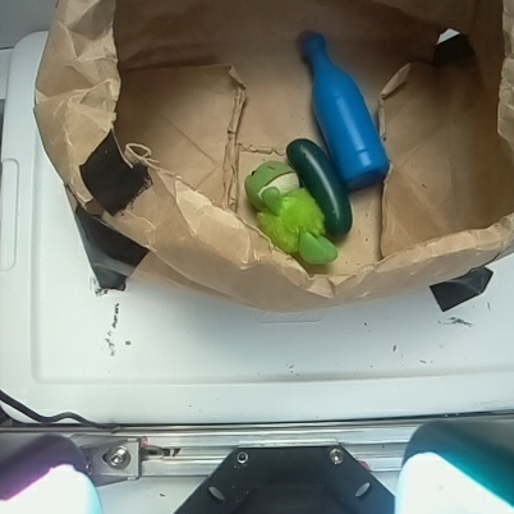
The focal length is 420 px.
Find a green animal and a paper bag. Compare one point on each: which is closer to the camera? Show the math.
Green animal: pixel (290, 216), depth ≈ 26.2 cm
Paper bag: pixel (165, 96), depth ≈ 29.9 cm
Comparison: 26.2 < 29.9
Answer: green animal
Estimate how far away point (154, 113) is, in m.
0.300
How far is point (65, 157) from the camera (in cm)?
19.2
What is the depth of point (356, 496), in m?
0.258
